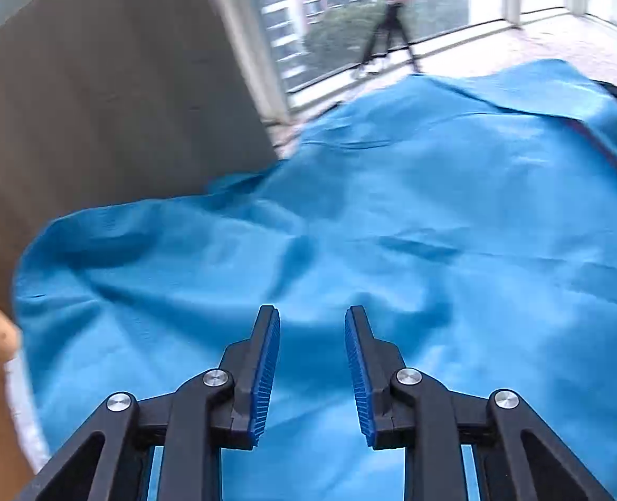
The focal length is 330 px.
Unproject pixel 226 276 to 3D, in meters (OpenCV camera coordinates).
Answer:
(-0.075, 0.024, 0.289)

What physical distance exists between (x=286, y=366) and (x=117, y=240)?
201 mm

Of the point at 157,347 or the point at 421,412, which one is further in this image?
the point at 157,347

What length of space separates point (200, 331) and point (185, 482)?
22.3cm

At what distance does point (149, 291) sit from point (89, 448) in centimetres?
23.2

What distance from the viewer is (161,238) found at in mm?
300

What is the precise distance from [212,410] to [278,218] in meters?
0.277

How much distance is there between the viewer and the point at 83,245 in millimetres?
270

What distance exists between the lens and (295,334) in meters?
0.257

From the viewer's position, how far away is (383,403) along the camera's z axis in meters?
0.073

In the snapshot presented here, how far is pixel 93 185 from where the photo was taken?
1.076ft

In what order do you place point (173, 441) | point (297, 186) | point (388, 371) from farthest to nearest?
point (297, 186) → point (388, 371) → point (173, 441)

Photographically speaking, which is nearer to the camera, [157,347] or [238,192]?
[157,347]

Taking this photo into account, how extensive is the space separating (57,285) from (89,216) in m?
0.078

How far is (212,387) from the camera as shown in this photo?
0.248 feet

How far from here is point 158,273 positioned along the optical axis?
0.283 meters

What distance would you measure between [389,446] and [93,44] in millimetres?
362

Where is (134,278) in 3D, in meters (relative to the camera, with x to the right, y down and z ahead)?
(-0.164, 0.028, 0.276)

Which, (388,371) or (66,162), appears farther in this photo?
(66,162)

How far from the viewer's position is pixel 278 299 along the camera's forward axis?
277mm

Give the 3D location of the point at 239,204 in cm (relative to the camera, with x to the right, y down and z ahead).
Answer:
(-7.8, -5.1, 35.7)

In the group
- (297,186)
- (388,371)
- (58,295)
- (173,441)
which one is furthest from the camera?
(297,186)

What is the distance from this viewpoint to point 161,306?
0.263 m
